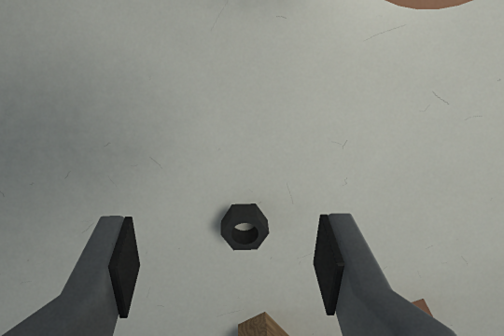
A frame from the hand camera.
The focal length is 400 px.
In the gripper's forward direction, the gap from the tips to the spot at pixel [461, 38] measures 15.7 cm.
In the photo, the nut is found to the right of the gripper.
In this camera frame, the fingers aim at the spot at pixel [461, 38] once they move up.
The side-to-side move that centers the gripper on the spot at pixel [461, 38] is 14.6 cm right.
